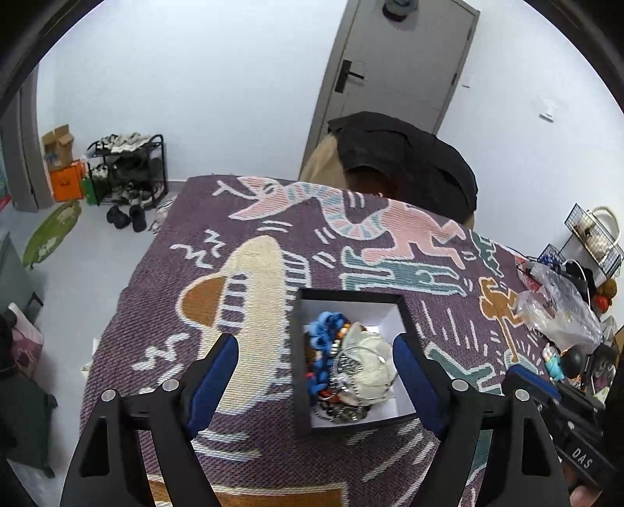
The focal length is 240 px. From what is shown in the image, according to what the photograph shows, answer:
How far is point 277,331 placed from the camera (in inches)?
9.11

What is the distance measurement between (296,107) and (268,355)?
5.054 ft

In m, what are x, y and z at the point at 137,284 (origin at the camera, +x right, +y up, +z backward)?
(-0.191, -0.014, -0.209)

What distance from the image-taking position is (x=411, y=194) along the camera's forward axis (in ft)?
1.971

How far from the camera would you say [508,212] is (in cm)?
85.3

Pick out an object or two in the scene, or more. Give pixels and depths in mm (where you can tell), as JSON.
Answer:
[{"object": "black jewelry box", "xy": [300, 351]}, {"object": "clear plastic bag", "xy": [558, 304]}, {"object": "silver bangle", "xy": [361, 355]}, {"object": "shoe rack", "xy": [125, 171], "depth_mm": 1156}]

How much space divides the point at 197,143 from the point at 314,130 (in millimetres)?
805

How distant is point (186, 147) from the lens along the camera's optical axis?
1350 mm

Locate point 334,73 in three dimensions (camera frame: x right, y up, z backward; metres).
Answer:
(0.121, 1.209, -1.092)

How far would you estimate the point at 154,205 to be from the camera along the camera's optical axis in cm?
138.3

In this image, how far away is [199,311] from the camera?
22.2 centimetres

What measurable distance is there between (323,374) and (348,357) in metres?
0.027

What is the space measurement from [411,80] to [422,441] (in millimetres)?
1786

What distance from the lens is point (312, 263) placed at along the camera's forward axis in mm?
309

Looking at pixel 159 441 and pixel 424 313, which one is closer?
pixel 159 441

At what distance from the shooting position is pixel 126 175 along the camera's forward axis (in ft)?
3.829

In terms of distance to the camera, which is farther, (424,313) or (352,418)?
(424,313)

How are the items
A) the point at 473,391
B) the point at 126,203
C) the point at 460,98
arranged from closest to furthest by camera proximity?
the point at 473,391 → the point at 460,98 → the point at 126,203
